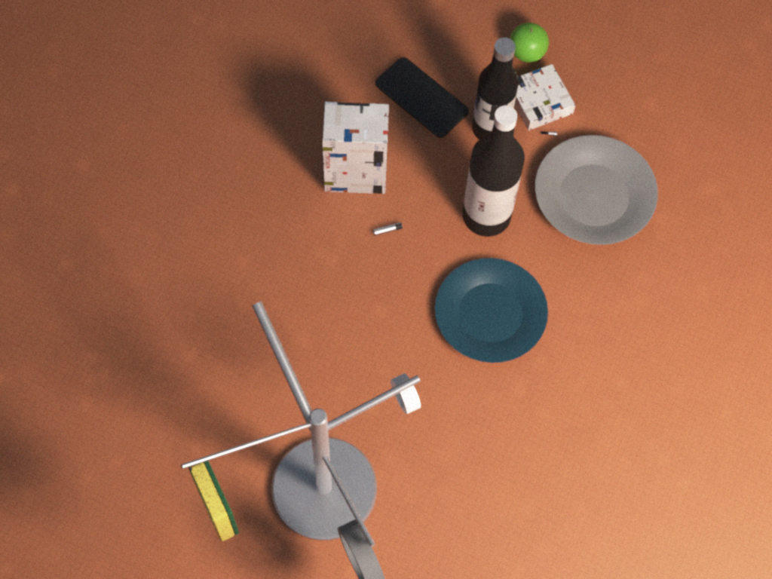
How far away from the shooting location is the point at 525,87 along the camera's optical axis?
7.141ft

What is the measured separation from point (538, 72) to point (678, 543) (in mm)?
771

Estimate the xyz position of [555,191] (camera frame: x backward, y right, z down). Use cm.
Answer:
(-212.7, 26.3, -15.2)

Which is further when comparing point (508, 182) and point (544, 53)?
point (544, 53)

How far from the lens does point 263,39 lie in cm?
223.5

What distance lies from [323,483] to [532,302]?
429mm

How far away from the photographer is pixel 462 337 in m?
2.026

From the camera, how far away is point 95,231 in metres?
2.094

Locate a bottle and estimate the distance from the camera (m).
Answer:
[495, 87], 2.027 m

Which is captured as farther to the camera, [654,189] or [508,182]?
[654,189]

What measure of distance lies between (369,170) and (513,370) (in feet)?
1.211

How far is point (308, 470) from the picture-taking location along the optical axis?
1.938 m

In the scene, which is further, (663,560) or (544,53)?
(544,53)

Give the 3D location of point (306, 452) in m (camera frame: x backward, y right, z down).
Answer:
(-1.948, -0.113, 0.232)

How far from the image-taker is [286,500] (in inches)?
75.62

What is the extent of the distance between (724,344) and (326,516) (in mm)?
646

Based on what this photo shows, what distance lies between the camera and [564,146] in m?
2.142

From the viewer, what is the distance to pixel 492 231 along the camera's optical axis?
2.088 meters
